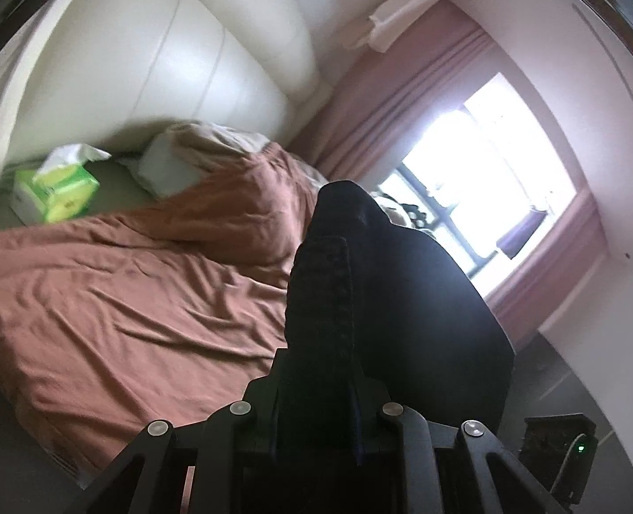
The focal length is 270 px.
### Which one is farther, camera-wise: the spot at pixel [395, 65] or the spot at pixel [482, 153]?
My answer is the spot at pixel [482, 153].

### Point to a wrinkled rust-brown sheet. Not visible? Then just say "not visible".
[112, 313]

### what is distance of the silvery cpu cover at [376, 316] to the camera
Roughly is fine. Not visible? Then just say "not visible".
not visible

### what depth is the spot at pixel [93, 174] at
Roughly is fine.
Estimated at 0.39 metres.

